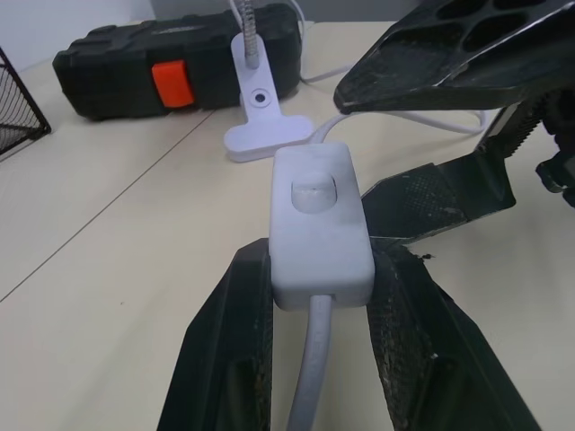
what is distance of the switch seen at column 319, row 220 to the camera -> around 0.088 m
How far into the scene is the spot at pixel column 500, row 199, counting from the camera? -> around 0.158 m
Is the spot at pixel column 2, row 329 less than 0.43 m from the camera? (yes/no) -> yes
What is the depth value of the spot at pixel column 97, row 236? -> around 0.243 m
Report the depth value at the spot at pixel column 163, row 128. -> around 0.356 m
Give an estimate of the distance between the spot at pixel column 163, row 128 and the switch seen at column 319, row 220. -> around 0.313 m
